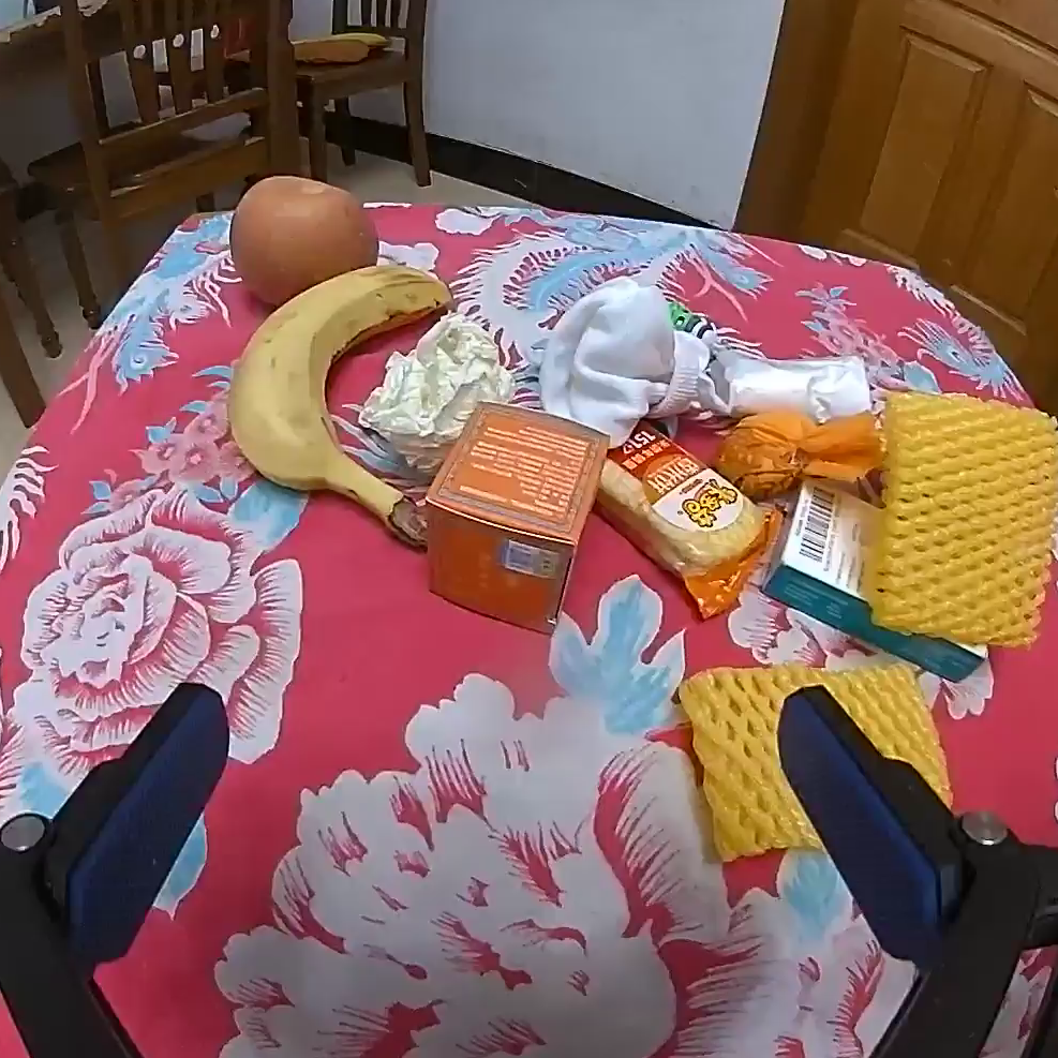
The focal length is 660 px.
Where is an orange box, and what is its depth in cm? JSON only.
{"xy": [509, 516], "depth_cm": 18.0}
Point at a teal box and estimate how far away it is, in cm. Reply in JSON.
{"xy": [836, 585], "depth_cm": 20.2}
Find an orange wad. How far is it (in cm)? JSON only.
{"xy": [777, 451], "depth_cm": 24.1}
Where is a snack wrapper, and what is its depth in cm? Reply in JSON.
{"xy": [691, 516], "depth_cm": 21.4}
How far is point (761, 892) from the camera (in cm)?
15.1
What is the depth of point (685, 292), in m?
0.363
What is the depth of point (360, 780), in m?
0.169
